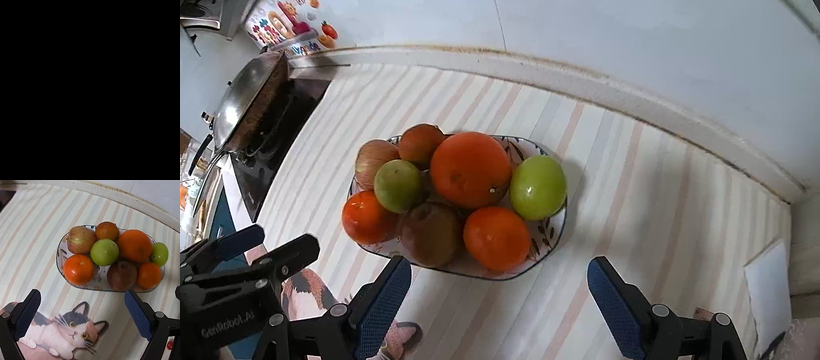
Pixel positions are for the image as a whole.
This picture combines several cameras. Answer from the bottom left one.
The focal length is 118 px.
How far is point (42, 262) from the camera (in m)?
0.297
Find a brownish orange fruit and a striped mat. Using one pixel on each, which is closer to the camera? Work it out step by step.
Brownish orange fruit: at (107, 231), depth ≈ 24.6 cm
Striped mat: at (23, 234), depth ≈ 32.6 cm
Compare the depths: 24.6 < 32.6
Closer: brownish orange fruit
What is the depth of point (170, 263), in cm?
28.7
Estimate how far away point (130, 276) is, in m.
0.214
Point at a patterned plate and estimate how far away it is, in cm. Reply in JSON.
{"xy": [60, 250], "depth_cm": 27.8}
